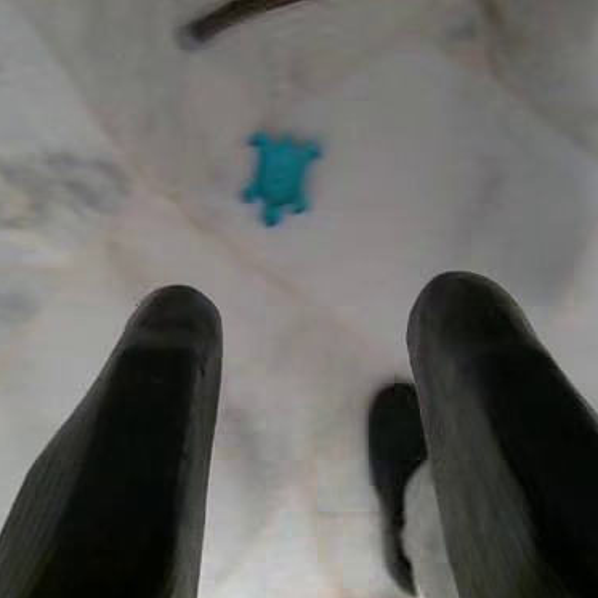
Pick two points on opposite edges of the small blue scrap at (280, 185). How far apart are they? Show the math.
Actual span ≈ 8.8 cm
Endpoints: (275, 224), (287, 133)
Span in the image = √((287 − 275)² + (224 − 133)²) = 92 px
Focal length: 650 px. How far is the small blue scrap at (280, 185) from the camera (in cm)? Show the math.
Depth = focal length × actual span / span in the image = 650 × 8.8 / 92 = 62.2 cm
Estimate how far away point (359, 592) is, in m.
0.621
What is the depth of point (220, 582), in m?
0.626
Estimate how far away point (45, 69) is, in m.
0.658
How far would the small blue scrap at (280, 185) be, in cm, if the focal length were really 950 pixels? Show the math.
Depth = focal length × actual span / span in the image = 950 × 8.8 / 92 = 90.9 cm
